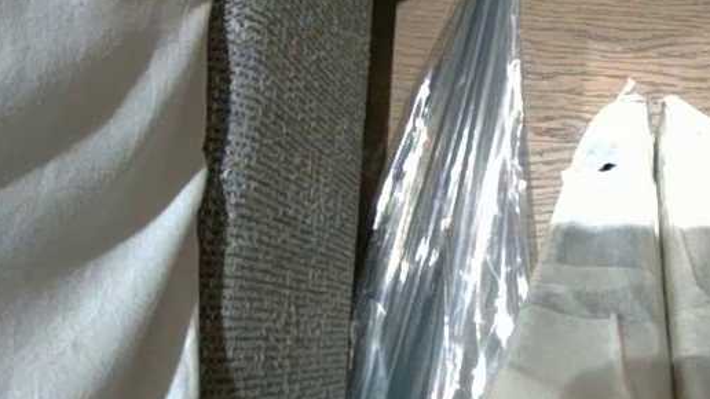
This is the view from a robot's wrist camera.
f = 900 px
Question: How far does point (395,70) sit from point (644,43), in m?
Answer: 0.192 meters.

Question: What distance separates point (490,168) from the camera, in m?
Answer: 0.631 meters.

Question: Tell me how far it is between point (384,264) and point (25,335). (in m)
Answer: 0.380 meters.

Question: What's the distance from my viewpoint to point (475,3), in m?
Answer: 0.650 meters.

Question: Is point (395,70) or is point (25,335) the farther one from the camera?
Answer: Point (395,70).

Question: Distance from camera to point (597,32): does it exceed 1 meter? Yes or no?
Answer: No.

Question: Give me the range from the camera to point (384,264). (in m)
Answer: 0.616 meters.

